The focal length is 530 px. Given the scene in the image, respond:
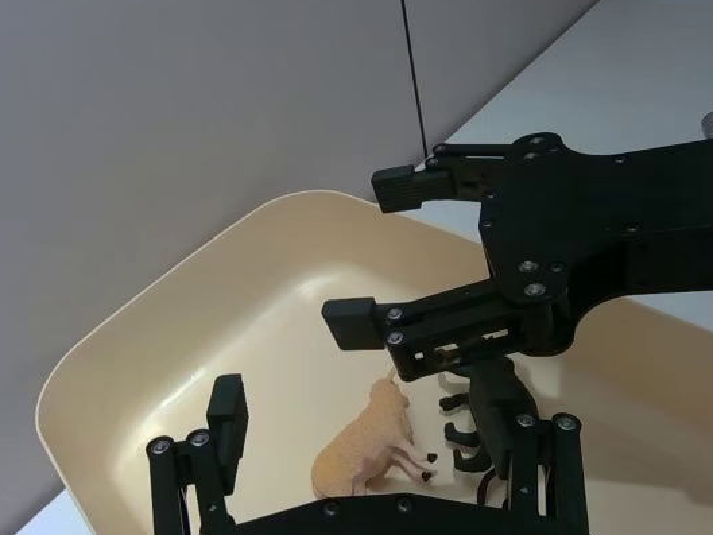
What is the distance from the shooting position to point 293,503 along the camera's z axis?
299 millimetres

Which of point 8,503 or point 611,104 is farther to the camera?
point 611,104

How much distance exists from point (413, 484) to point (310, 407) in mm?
84

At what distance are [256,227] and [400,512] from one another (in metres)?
0.293

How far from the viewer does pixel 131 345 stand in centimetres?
33.6

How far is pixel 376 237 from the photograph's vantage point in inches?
14.89

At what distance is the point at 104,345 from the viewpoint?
322 mm

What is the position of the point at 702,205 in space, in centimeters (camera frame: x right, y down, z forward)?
(9.5, -1.7, 14.9)

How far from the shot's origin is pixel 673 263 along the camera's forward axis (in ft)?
0.502

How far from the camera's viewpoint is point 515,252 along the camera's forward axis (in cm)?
15.8

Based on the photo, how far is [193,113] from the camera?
0.329 meters

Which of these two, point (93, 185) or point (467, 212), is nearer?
point (93, 185)

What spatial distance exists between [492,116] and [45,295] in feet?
1.567

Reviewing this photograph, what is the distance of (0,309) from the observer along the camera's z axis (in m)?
0.276

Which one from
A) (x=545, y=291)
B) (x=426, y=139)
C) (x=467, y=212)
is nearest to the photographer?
(x=545, y=291)

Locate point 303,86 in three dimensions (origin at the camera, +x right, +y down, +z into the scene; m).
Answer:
(-0.039, -0.134, 0.393)

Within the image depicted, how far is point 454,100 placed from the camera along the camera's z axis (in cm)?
56.0

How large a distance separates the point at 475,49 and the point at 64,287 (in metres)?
0.456

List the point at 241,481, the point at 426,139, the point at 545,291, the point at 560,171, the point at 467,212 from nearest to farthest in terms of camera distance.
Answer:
the point at 545,291, the point at 560,171, the point at 241,481, the point at 467,212, the point at 426,139

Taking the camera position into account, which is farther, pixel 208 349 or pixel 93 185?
pixel 208 349

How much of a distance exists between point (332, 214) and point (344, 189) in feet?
0.274

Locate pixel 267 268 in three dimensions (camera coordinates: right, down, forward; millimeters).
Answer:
(-68, 1, 403)

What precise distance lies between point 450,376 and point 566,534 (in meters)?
0.235
